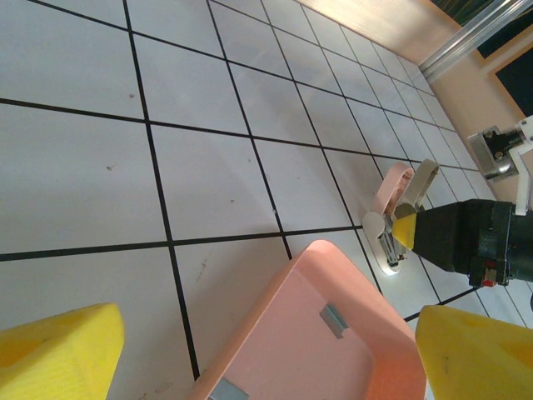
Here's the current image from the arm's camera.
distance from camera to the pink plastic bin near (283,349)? I'd estimate 228 mm.
